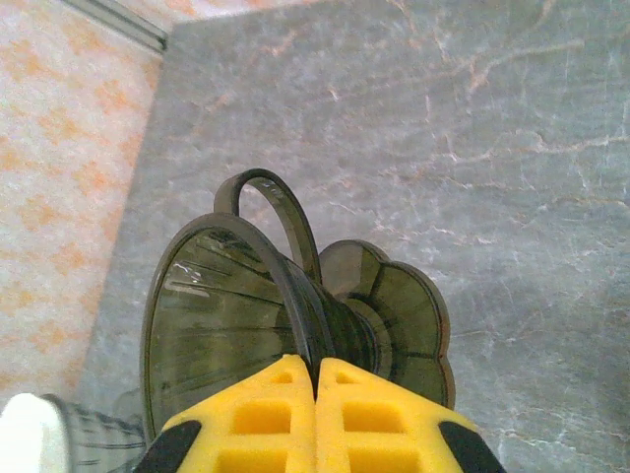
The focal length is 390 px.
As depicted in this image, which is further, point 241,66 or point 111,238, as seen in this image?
point 111,238

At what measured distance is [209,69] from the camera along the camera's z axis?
1.717 feet

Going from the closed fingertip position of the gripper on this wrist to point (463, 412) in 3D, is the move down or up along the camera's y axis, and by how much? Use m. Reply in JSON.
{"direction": "down", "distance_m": 0.090}

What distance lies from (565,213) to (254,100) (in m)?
0.346

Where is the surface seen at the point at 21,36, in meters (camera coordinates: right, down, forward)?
(-0.419, -0.276, 0.538)

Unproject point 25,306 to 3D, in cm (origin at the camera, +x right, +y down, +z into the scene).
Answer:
(-48.2, 12.1, 62.4)

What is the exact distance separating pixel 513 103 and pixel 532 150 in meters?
0.038

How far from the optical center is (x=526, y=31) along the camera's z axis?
0.906ft

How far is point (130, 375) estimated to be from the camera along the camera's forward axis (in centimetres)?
54.2

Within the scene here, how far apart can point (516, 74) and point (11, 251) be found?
0.712 meters

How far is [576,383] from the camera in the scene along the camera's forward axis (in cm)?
23.1

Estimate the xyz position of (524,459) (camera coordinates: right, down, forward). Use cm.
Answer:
(13.0, 14.3, 24.2)

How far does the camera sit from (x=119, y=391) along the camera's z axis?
1.822ft

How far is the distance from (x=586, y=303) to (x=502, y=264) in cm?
5.3

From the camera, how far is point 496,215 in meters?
0.272

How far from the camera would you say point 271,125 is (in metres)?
0.430

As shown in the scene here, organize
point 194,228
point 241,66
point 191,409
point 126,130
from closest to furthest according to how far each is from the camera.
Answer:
point 191,409 → point 194,228 → point 241,66 → point 126,130

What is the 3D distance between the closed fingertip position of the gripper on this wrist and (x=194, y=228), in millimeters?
70

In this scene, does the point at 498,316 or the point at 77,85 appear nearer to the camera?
the point at 498,316

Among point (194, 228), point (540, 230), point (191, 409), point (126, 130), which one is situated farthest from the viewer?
point (126, 130)

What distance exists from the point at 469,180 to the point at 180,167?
39.4 centimetres

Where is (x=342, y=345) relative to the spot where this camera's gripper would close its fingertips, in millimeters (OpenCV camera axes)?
(6, -3, 19)

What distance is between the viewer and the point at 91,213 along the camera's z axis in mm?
663

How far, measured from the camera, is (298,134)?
0.402 meters

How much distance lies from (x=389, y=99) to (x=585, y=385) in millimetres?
257

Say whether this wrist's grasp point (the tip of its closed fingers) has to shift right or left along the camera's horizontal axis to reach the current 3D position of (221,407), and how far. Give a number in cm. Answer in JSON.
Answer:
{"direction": "left", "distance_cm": 1.7}
